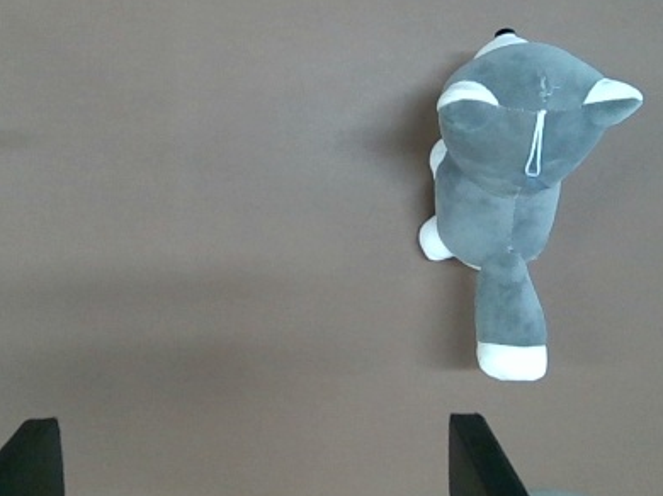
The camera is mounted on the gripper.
- tool-frame planar end effector move to the plush toy at (524, 109): Right: 16.7 centimeters; up: 8.0 centimeters
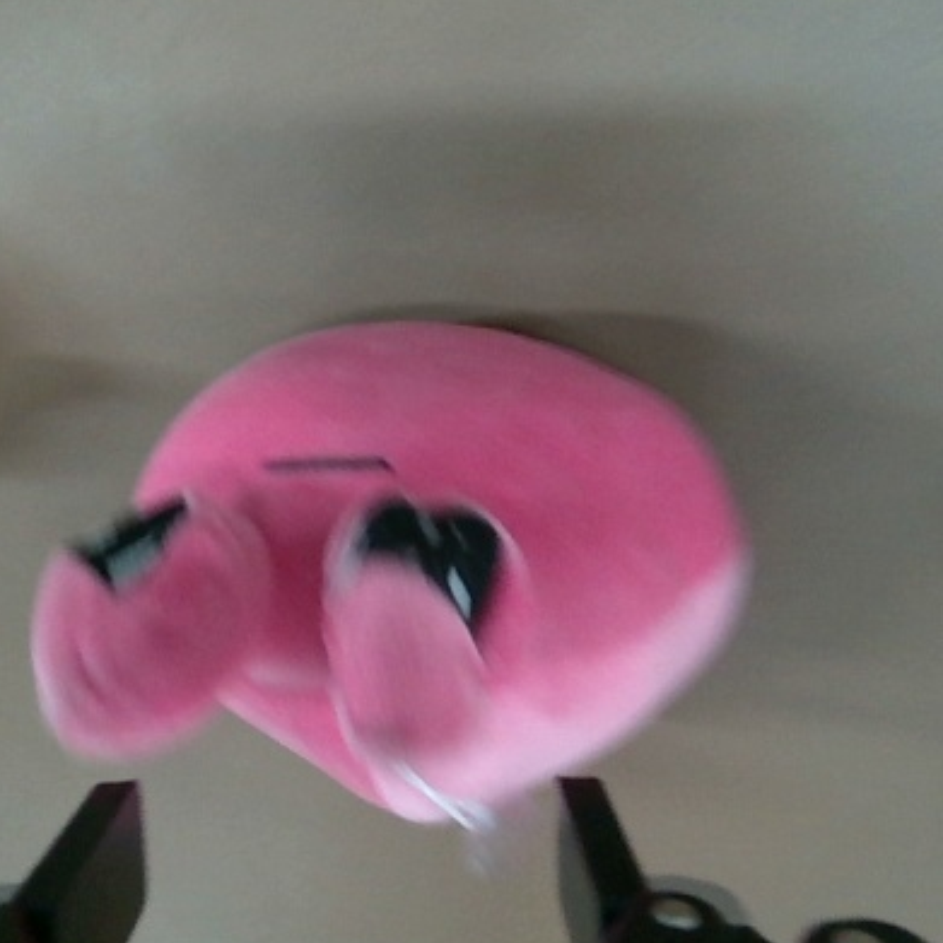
- tool-frame planar end effector move to the pink toy at (440, 553): Right: 1.6 centimeters; up: 4.5 centimeters
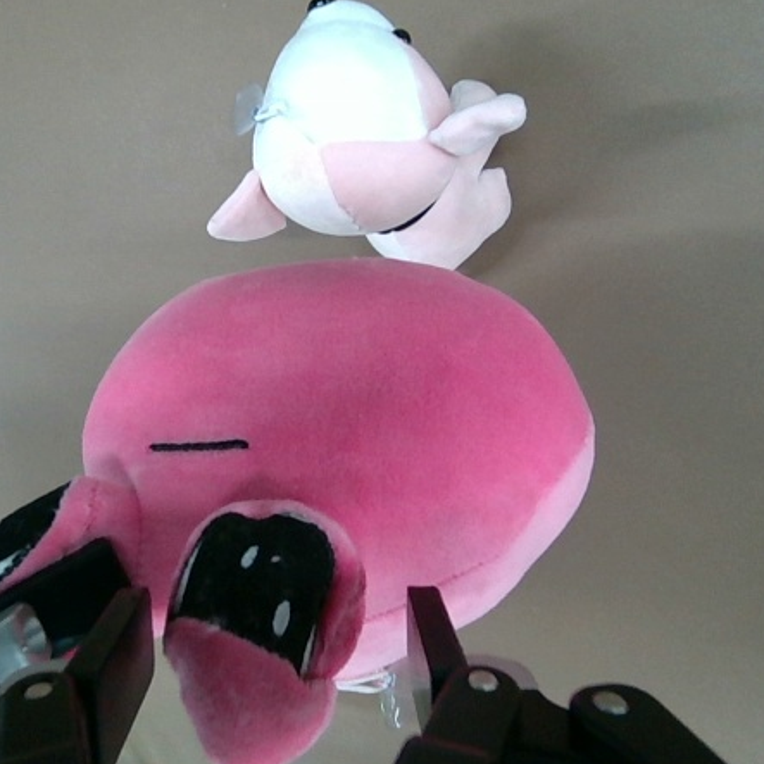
- tool-frame planar end effector move to the plush toy at (364, 149): Right: 3.2 centimeters; up: 14.5 centimeters
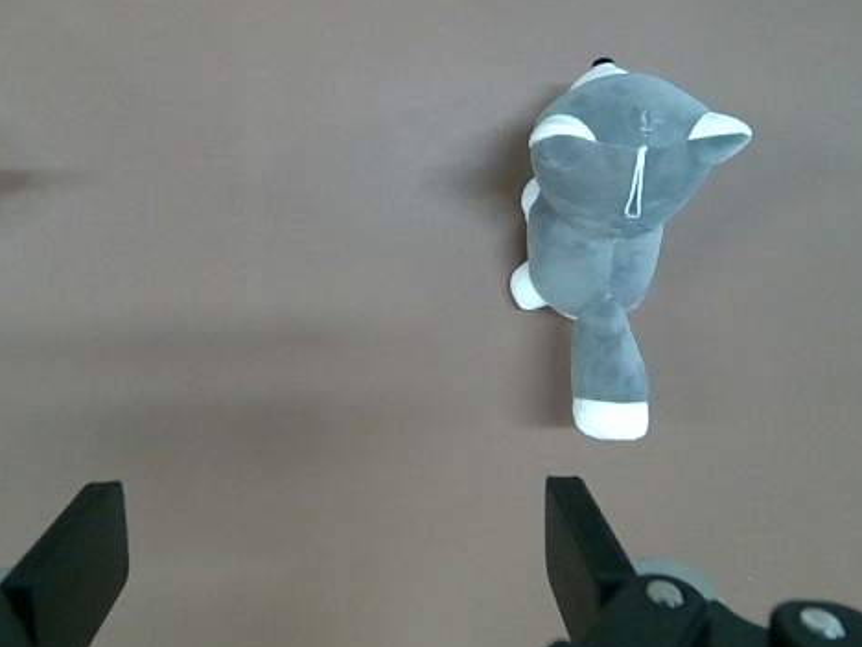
- tool-frame planar end effector move to the plush toy at (623, 150): Right: 16.4 centimeters; up: 7.7 centimeters
